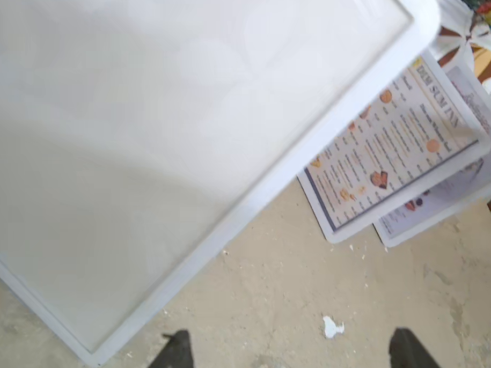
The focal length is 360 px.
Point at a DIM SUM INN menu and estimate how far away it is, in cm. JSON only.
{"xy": [416, 134], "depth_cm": 41.4}
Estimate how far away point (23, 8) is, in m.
0.19
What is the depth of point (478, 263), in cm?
67.2
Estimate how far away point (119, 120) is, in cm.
19.5
